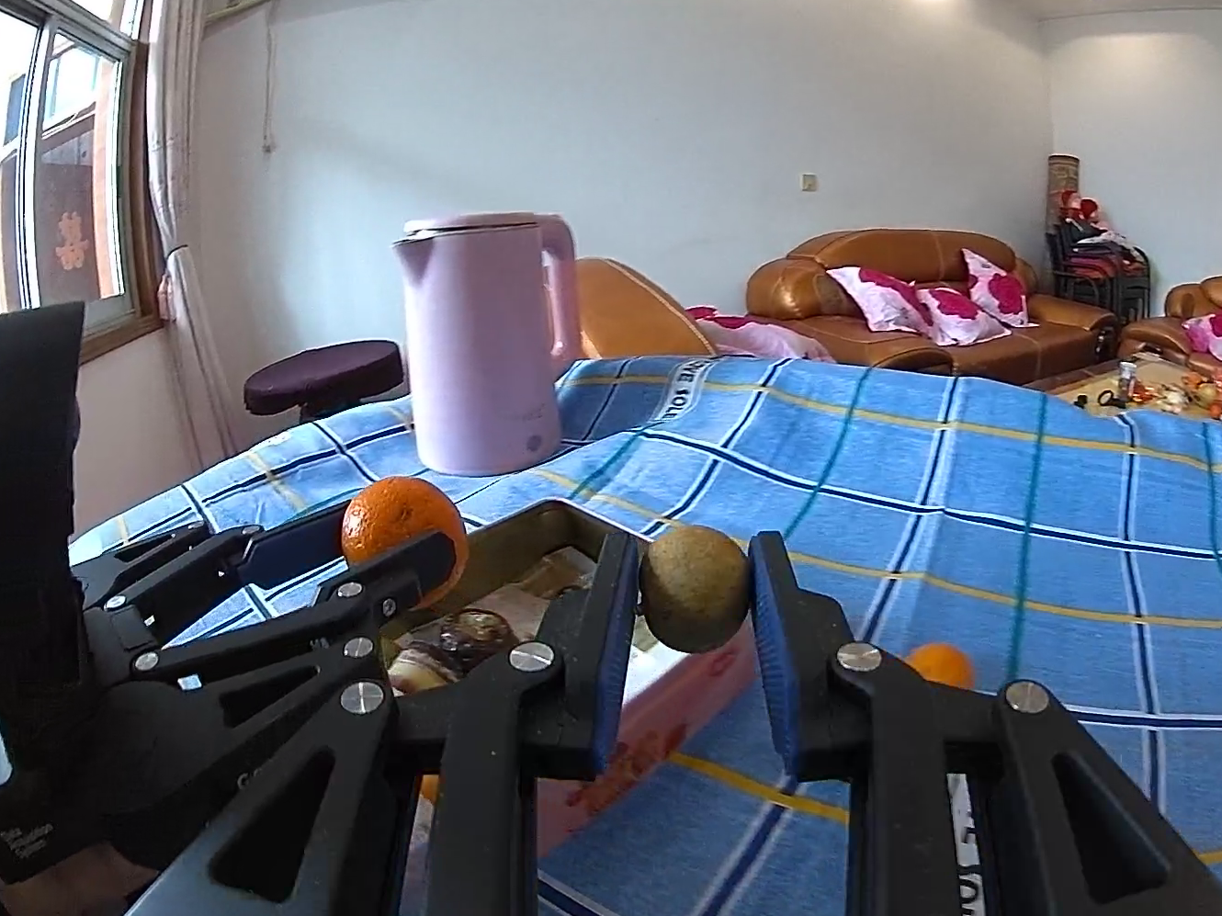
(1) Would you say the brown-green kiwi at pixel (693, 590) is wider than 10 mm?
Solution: Yes.
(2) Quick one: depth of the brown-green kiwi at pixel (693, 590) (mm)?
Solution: About 107 mm.
